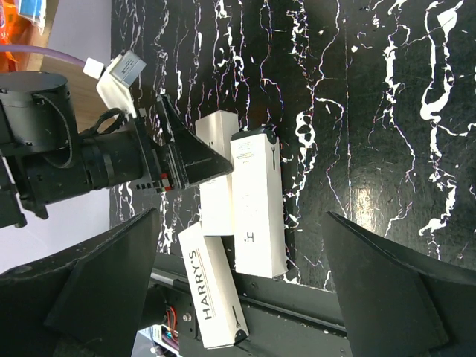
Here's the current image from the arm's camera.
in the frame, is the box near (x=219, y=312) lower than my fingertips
Yes
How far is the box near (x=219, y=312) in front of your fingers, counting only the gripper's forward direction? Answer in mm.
Roughly 34 millimetres
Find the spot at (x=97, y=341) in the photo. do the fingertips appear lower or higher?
Higher
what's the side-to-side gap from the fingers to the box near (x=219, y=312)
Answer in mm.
27 millimetres to the left
